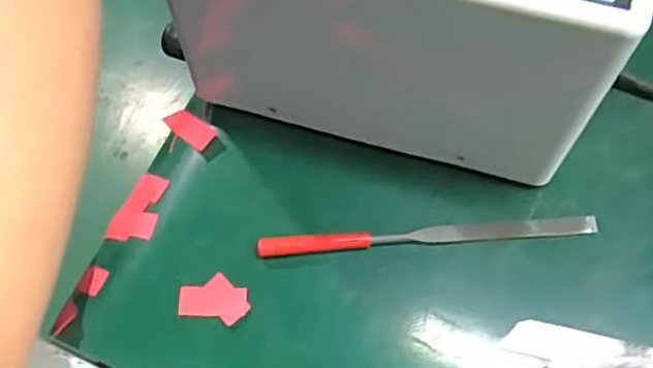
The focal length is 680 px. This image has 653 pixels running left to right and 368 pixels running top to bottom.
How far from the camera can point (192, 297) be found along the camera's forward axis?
36.8cm

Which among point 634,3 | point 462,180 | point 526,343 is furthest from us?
point 462,180

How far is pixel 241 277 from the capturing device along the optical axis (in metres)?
0.373

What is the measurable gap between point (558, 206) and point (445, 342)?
101 millimetres

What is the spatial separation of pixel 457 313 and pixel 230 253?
4.96 inches

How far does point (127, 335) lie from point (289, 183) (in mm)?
120

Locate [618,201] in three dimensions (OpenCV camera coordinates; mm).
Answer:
(163, 10, 381)

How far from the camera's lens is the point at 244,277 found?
0.374 m

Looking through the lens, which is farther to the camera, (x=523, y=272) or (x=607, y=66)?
(x=523, y=272)

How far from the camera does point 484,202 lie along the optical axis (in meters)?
0.383

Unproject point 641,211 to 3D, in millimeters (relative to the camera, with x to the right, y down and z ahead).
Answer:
(174, 15, 379)

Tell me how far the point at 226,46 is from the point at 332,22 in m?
0.064

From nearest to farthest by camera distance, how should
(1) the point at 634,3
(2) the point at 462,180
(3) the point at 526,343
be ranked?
1. (1) the point at 634,3
2. (3) the point at 526,343
3. (2) the point at 462,180

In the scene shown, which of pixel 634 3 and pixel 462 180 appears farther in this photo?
pixel 462 180

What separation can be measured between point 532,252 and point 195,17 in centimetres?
23.1

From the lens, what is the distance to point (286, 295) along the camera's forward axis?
1.209ft

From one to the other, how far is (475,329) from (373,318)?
5.4 cm

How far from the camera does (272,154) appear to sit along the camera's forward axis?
0.400 meters

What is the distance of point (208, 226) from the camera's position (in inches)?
15.17

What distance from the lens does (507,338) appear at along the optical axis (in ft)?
1.164

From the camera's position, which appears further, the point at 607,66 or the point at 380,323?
the point at 380,323

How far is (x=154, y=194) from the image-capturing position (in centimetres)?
39.7

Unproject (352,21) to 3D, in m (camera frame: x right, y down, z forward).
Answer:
(0.016, -0.096, 0.403)
